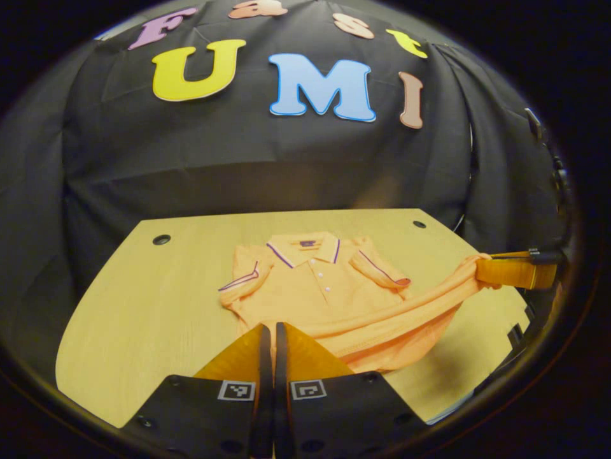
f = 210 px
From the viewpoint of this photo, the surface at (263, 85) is 0.494 m away.
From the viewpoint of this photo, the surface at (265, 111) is 0.538 m away.
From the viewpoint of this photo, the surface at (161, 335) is 0.228 m away.
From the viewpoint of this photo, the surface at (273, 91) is 0.510 m away.
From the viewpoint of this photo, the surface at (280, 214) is 0.679 m away.
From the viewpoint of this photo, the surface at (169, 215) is 0.624 m away.
